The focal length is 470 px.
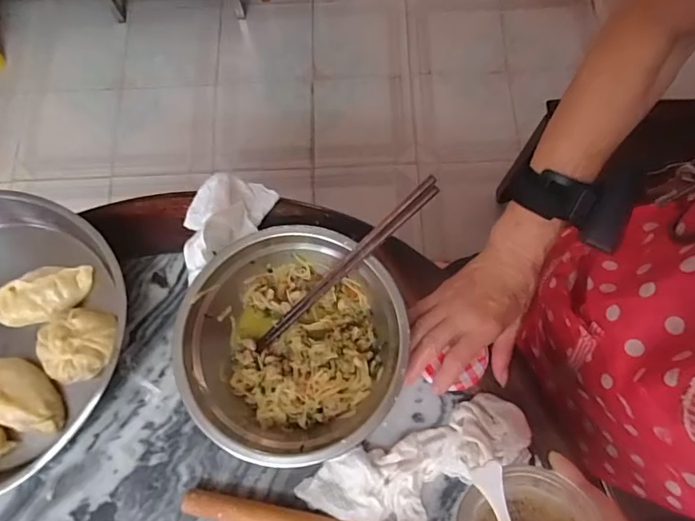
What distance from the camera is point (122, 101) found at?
1624 millimetres

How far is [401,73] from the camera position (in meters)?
1.561

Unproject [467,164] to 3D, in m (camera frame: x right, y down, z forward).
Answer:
(0.375, -0.300, 1.459)

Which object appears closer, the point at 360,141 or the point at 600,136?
the point at 600,136

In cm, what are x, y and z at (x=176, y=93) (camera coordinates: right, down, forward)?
(-59.5, -58.1, 163.1)

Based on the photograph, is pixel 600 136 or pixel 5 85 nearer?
pixel 600 136

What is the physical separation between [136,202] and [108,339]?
0.163 m

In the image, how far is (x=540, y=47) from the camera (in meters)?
1.544

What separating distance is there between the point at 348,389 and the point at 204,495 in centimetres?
16.6

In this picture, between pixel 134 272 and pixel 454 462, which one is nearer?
pixel 454 462

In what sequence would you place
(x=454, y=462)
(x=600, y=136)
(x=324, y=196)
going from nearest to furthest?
(x=600, y=136)
(x=454, y=462)
(x=324, y=196)

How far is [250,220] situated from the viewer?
52.0 cm

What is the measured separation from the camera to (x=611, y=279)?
1.418 ft

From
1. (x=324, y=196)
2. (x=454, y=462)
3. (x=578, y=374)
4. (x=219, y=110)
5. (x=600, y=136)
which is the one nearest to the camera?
(x=600, y=136)

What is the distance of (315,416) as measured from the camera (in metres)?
0.444

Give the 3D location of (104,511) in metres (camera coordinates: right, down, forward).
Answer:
(-0.235, 0.243, 0.453)

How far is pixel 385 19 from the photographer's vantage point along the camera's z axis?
162.5 centimetres

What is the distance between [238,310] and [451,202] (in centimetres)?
108.5

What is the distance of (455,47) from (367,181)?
22.18 inches

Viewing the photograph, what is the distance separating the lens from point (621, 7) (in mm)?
1514

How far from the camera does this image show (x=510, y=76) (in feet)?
5.017

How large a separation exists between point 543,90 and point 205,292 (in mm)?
1415

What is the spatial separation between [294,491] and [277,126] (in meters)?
1.302
